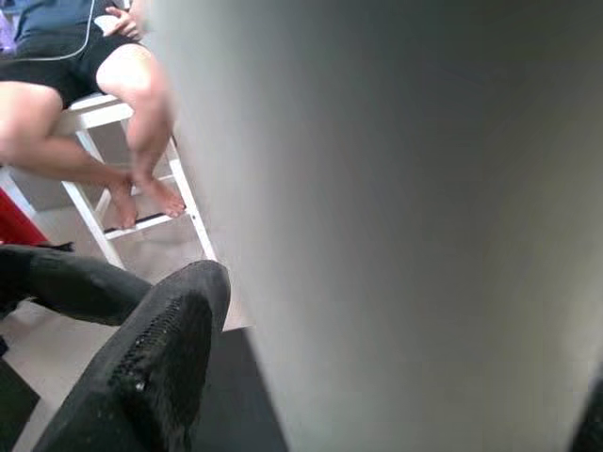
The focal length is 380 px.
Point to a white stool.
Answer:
(100, 116)

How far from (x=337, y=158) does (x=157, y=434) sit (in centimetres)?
5.3

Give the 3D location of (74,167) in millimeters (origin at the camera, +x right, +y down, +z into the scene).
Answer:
(-588, -136, 975)

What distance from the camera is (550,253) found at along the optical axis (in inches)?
1.75

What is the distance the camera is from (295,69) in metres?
0.043

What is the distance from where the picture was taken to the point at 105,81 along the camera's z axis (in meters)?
0.933

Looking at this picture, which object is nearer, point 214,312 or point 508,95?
point 508,95

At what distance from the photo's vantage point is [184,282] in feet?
0.256

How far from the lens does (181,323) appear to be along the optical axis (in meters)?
0.066

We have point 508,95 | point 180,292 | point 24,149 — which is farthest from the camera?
point 24,149

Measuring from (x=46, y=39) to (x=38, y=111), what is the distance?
20.2 cm

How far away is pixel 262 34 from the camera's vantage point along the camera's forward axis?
4.4cm

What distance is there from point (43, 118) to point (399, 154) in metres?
1.066

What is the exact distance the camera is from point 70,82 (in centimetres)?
93.5

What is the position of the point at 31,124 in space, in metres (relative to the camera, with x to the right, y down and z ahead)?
(-0.621, -0.217, 0.865)

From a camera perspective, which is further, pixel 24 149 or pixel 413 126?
pixel 24 149

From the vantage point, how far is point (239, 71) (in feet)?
0.213
